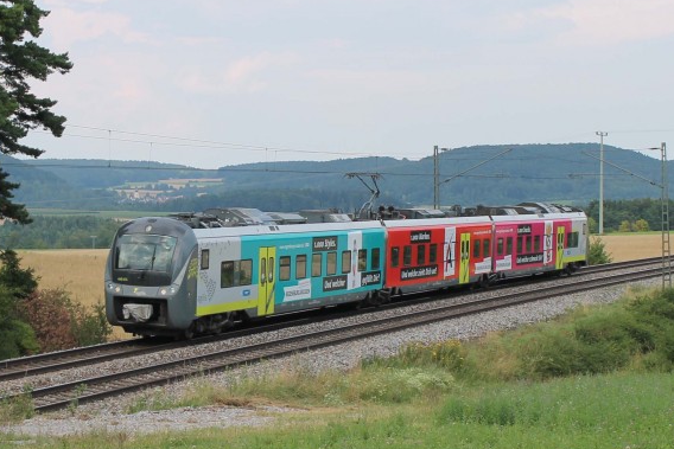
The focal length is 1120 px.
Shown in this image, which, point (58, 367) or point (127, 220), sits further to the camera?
point (127, 220)

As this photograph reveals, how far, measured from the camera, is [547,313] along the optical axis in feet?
119

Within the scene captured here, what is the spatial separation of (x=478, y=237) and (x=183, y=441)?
101 feet

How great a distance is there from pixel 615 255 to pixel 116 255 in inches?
2116

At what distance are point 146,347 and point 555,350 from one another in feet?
34.1

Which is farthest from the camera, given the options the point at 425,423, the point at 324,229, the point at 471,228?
the point at 471,228

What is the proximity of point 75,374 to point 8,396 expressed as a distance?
329cm

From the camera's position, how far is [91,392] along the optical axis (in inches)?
855

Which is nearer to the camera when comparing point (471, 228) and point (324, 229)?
point (324, 229)

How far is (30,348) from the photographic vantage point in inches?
1521

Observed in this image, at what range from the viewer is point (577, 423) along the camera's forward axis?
15.3 metres

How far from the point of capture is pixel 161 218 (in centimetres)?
2925

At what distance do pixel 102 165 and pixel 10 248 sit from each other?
6.59 m

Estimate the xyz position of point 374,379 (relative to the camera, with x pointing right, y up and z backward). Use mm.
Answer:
(750, -3184, -23002)

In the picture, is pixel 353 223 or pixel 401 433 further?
pixel 353 223

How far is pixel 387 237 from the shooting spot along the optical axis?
38586 millimetres

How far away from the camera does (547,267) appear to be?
5131 centimetres

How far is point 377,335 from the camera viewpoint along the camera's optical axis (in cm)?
3031

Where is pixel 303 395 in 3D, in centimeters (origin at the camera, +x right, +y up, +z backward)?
(-68, -338, -2209)

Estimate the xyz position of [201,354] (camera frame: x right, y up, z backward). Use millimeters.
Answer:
(-3315, -3179, -27047)

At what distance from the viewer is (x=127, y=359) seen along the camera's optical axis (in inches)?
1050

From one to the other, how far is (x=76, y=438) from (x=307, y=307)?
64.5 feet

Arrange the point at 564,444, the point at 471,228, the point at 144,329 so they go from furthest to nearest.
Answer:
the point at 471,228, the point at 144,329, the point at 564,444
